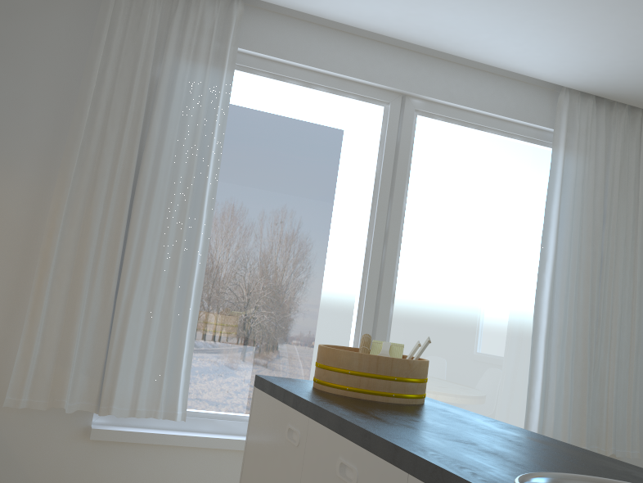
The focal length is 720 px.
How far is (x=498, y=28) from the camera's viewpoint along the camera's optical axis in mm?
3547

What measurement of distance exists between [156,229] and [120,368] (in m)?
0.65

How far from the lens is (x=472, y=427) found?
76.9 inches

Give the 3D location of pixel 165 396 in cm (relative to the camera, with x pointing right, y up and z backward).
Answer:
(-72, -71, -340)

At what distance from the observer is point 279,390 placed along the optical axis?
7.53ft

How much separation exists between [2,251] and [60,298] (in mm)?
331

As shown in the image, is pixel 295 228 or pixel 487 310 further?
pixel 487 310

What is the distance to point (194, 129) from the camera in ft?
11.5

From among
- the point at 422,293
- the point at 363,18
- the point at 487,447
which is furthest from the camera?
the point at 422,293

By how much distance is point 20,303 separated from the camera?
328 cm

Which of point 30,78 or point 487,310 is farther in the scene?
point 487,310

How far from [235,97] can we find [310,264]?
965 mm

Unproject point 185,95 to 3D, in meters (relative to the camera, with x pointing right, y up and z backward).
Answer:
(-0.66, 0.71, -3.50)

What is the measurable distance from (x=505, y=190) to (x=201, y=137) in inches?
72.6

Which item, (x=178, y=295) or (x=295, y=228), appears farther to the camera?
(x=295, y=228)

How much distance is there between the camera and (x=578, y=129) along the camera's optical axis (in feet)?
14.0

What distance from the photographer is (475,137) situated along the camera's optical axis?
423 cm

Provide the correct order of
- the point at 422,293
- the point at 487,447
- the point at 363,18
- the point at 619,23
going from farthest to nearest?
1. the point at 422,293
2. the point at 363,18
3. the point at 619,23
4. the point at 487,447

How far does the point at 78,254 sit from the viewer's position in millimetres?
3300

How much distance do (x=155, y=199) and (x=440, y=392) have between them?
74.8 inches

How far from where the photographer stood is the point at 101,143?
336 cm

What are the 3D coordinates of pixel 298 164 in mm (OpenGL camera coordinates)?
(-124, 413, -3847)

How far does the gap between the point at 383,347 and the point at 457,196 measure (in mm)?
1777
